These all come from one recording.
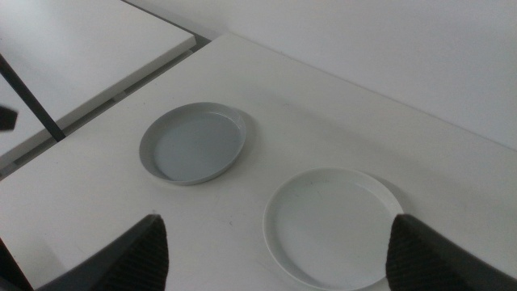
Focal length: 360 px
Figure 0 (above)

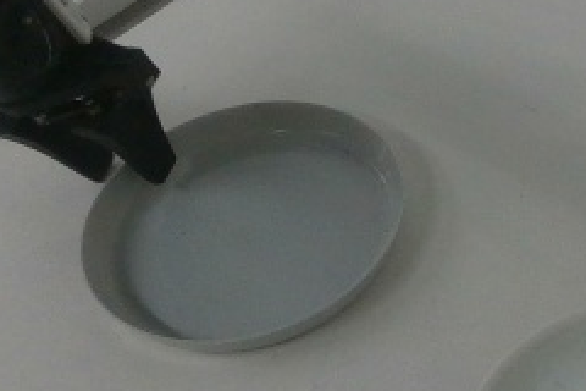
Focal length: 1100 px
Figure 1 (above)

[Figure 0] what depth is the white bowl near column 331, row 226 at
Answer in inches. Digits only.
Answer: 19.5
